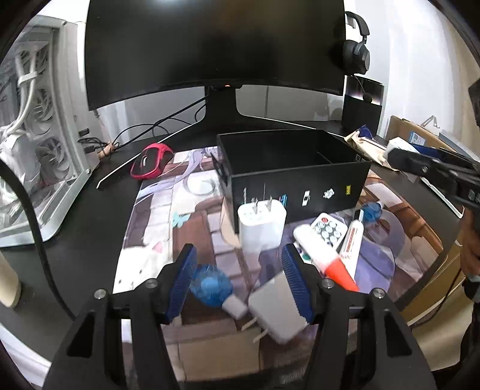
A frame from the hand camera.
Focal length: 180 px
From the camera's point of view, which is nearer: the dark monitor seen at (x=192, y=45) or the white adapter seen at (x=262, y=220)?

white adapter

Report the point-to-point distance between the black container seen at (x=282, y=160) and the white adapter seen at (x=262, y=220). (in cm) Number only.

16.3

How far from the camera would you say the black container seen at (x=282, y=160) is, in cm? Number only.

28.9

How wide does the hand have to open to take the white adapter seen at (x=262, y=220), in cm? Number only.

4.1

